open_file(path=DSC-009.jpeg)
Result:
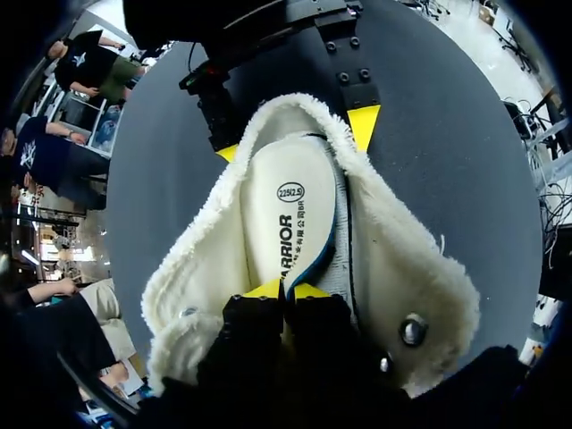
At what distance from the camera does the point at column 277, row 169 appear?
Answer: 11.7 centimeters.
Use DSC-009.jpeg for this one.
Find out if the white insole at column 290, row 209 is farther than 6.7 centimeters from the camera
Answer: Yep.
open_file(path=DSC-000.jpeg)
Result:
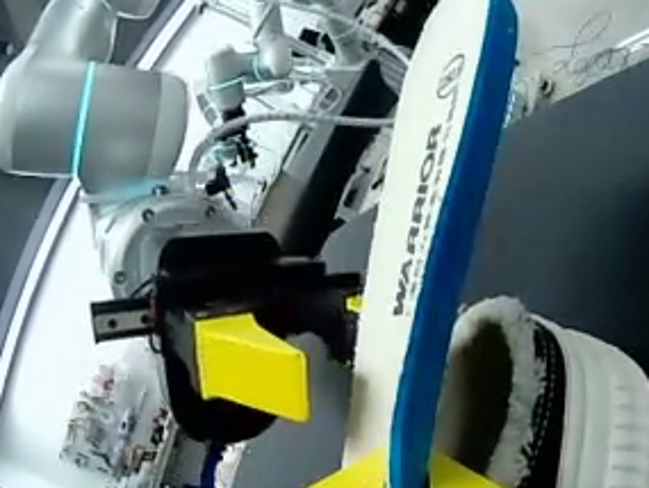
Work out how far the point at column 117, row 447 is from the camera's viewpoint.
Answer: 391.3 centimeters.
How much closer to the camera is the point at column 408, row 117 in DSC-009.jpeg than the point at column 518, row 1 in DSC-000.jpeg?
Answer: 261.8 centimeters.
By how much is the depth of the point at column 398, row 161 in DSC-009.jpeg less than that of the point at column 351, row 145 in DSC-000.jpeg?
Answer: 115.7 centimeters.
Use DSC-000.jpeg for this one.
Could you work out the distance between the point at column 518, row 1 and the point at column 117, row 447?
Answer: 486.7 centimeters.
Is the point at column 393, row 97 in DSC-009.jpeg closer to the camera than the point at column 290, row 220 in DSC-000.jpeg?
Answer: Yep.
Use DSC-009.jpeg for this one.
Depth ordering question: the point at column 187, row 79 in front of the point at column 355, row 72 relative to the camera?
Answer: Nope.
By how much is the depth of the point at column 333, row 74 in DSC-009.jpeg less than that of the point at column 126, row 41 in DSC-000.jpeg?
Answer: 415.7 centimeters.
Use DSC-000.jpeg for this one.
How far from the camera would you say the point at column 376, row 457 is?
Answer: 10.5 centimeters.
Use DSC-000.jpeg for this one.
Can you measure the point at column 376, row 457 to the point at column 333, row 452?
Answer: 24.8 centimeters.
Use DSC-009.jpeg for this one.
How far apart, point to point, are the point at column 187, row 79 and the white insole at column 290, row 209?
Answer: 14.1 centimeters.
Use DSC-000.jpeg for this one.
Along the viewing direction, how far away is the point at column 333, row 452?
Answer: 33.1 centimeters.
